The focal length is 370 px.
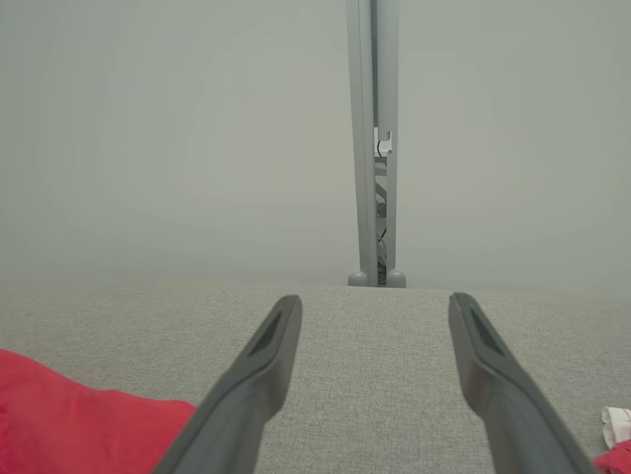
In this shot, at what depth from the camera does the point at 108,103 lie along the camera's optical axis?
0.716 meters

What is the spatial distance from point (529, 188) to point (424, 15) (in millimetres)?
320

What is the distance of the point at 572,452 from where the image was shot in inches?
2.03

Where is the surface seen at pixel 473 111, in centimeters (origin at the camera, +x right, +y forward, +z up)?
(25.2, 57.7, 20.1)

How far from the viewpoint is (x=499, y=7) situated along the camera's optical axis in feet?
1.702

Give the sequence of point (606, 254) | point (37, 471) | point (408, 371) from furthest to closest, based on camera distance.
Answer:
1. point (606, 254)
2. point (408, 371)
3. point (37, 471)

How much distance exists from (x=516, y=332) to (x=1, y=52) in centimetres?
92.7

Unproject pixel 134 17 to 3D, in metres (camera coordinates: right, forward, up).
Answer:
(-0.282, 0.650, 0.345)

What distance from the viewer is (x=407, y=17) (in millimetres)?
560

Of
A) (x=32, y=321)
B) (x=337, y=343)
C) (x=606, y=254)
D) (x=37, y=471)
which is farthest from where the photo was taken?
(x=606, y=254)

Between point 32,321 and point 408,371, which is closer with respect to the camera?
point 408,371

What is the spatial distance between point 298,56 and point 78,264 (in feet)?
2.138

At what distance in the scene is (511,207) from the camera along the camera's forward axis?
0.612 metres

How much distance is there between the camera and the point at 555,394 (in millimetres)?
237

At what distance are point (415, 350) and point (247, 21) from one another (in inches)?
22.10

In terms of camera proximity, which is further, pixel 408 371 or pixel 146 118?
pixel 146 118

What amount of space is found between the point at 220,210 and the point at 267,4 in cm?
35.4

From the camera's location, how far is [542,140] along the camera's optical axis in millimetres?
561

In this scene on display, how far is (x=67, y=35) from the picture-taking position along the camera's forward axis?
0.686 m

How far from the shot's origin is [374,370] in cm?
27.9

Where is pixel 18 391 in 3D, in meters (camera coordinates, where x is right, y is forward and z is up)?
(-0.199, 0.260, -0.104)

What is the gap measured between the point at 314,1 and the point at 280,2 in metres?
0.051
